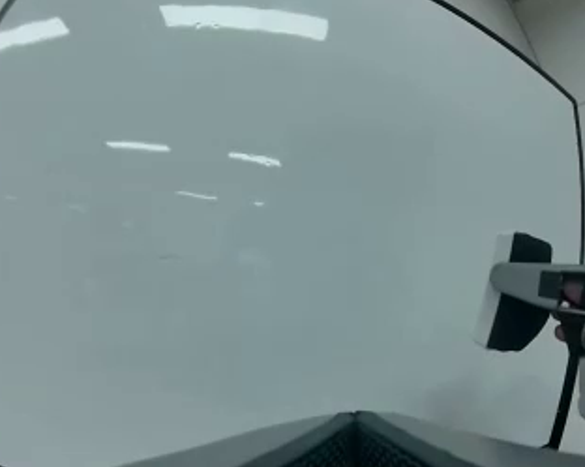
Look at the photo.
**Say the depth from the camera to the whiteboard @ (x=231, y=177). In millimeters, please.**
333 millimeters

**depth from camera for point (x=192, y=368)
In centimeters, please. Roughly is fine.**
30 centimeters

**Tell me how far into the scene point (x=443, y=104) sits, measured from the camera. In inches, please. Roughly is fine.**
16 inches

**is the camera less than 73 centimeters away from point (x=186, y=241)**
yes

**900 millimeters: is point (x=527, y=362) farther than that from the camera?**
no

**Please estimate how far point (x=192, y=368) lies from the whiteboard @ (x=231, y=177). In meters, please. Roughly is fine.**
0.22 meters

